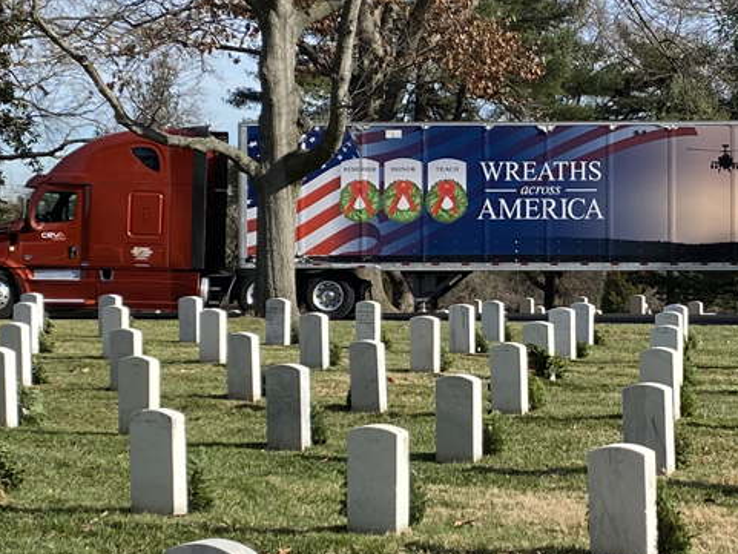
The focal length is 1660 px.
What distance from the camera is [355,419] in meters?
13.9

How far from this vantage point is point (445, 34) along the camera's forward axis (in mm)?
31327

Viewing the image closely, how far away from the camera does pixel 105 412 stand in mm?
14517

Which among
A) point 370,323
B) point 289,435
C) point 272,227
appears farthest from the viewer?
point 272,227

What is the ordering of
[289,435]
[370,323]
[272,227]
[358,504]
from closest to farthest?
[358,504]
[289,435]
[370,323]
[272,227]

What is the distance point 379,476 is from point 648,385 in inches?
101

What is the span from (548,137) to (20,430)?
15.0m

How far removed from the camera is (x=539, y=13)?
40.0 meters

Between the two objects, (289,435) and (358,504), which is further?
(289,435)

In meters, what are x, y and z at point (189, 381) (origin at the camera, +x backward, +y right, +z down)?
(-16.52, -1.73, 1.02)

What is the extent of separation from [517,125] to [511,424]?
559 inches

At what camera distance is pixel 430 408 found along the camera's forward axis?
565 inches

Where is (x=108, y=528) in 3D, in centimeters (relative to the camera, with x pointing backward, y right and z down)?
(-952, -144, 140)

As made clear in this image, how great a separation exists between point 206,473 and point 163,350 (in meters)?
8.75

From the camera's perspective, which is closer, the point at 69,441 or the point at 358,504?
the point at 358,504

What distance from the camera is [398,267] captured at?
2721 cm

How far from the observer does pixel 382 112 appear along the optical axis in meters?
37.1

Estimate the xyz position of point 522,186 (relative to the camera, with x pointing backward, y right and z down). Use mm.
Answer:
(-26978, 2497, -1479)

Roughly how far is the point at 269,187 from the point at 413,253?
3814mm

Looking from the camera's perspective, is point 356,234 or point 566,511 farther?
point 356,234

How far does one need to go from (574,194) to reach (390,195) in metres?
3.03

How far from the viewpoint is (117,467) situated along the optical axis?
1170 centimetres

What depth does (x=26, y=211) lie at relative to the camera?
27.8m
